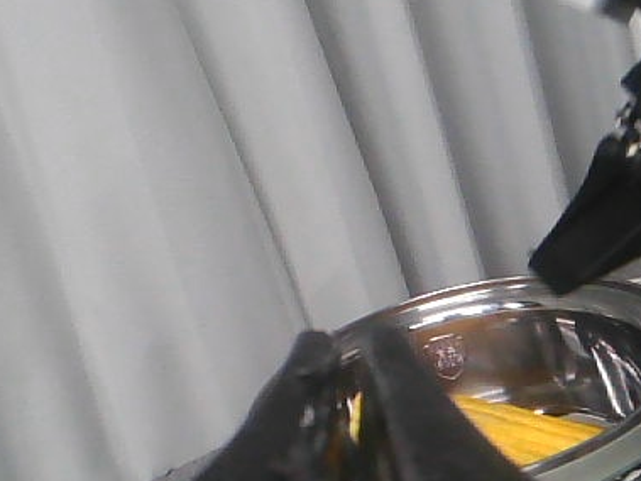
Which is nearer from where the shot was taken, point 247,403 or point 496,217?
point 247,403

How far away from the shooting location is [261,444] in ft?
0.265

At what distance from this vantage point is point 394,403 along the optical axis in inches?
3.50

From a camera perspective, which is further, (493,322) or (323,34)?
(323,34)

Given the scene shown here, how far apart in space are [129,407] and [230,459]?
26.77 inches

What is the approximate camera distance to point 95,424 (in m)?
0.732

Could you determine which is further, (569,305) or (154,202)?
(154,202)

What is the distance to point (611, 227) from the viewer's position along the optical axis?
1.247ft

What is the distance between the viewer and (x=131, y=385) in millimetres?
727

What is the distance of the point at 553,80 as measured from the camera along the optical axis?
0.903 m

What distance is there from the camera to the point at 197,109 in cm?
71.4

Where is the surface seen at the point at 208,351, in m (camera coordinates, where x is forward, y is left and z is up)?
(0.742, 0.098, -0.097)

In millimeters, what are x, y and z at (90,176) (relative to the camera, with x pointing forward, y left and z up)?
(694, 190, 53)

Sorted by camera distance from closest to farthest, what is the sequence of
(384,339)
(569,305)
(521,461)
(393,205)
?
(384,339), (521,461), (569,305), (393,205)

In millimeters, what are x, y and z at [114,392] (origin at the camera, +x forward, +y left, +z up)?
(724, 175, -128)

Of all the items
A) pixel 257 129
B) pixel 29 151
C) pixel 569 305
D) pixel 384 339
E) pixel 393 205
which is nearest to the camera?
pixel 384 339

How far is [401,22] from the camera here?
31.35 inches

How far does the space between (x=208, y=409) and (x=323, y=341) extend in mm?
664

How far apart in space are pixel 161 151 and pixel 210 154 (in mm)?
43

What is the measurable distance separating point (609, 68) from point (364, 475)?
893 mm

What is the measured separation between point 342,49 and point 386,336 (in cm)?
71.9

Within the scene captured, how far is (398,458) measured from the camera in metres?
0.078

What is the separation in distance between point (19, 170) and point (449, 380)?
387mm
